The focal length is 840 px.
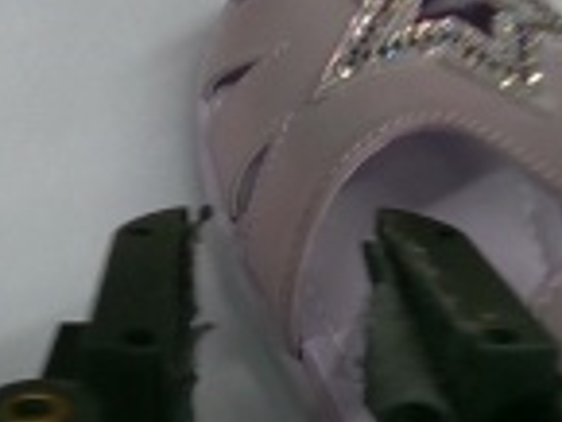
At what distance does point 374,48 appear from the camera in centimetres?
12.7

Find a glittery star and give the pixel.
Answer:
(447, 9)

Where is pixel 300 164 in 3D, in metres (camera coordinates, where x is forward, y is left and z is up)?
(0.114, -0.002, 0.006)

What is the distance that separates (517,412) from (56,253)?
9.8cm

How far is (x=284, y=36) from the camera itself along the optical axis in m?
0.14

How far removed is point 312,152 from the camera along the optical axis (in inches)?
4.43

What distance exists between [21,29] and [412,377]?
0.12m

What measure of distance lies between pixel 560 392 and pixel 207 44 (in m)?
0.12

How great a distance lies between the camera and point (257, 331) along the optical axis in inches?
5.86

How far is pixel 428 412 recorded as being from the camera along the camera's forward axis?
83 millimetres

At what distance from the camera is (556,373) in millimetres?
77

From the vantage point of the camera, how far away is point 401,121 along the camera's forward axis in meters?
0.11

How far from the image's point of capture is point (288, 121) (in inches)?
4.85

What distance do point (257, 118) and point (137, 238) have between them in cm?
4.1

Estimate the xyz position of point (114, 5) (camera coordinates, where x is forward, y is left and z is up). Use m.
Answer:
(0.181, 0.036, 0.044)
